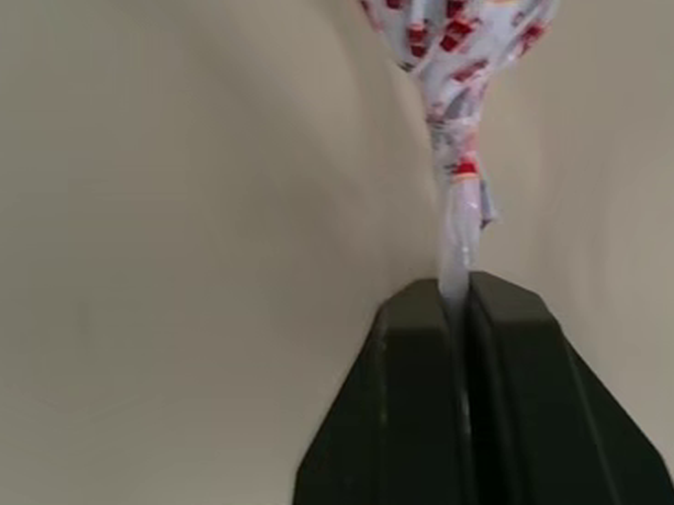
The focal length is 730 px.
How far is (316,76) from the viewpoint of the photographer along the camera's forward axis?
9.9cm

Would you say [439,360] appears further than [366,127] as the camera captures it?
No

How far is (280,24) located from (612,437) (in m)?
0.068

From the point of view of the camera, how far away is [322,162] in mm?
100

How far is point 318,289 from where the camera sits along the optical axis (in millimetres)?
100

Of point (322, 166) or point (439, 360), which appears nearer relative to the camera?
point (439, 360)

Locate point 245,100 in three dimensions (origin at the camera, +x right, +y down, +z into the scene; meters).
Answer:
(-0.012, -0.021, 0.099)

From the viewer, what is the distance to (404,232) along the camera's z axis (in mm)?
101

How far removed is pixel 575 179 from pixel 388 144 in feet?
0.090

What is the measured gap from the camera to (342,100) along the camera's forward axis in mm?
100

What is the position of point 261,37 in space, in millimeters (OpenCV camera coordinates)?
(-10, -29, 98)

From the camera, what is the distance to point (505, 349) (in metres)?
0.070

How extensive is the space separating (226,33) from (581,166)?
0.172 feet

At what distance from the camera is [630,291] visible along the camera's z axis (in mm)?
101

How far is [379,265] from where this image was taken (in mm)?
100

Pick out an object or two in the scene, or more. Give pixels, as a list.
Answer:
- beige table [54, 259]

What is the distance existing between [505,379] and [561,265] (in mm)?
39
